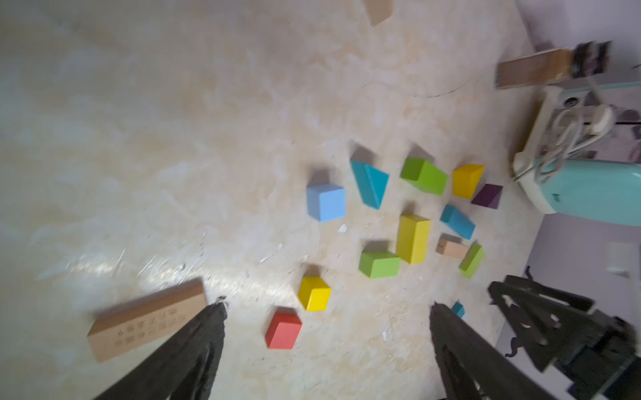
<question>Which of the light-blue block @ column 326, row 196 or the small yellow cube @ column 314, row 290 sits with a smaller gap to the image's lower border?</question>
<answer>the small yellow cube</answer>
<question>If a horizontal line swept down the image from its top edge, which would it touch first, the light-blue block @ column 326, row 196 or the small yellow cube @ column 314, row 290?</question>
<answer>the light-blue block</answer>
